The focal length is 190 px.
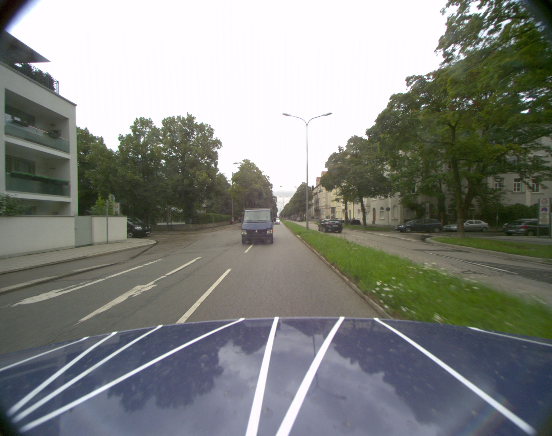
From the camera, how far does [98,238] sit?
11298mm

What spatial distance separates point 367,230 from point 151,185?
26.6m

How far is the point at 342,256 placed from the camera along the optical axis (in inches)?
247

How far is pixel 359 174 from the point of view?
23464mm

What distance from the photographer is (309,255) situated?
857 centimetres

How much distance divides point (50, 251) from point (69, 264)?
2.67m

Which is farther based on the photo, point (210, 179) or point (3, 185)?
point (210, 179)

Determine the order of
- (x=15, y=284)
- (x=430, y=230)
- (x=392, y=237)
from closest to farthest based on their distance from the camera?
(x=15, y=284)
(x=392, y=237)
(x=430, y=230)

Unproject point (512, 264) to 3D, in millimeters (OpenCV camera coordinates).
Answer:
(9136, 1701, 7513)

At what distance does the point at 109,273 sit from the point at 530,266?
15297 millimetres

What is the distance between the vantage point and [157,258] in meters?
8.86

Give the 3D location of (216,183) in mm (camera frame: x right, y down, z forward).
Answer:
(-6615, -3969, 21043)

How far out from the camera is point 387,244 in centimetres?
1239

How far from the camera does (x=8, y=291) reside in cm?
497

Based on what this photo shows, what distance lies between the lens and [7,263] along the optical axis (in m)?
7.32

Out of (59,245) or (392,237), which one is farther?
(392,237)

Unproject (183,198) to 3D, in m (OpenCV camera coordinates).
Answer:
(-10.87, -2.53, 22.52)

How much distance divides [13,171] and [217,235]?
13.1 meters

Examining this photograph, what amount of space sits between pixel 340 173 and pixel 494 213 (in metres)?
20.6

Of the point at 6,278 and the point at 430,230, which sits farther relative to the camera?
the point at 430,230

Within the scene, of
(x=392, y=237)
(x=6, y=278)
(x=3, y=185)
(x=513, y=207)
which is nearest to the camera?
(x=6, y=278)

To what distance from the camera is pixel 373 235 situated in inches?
738

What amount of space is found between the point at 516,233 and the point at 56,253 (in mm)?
32363
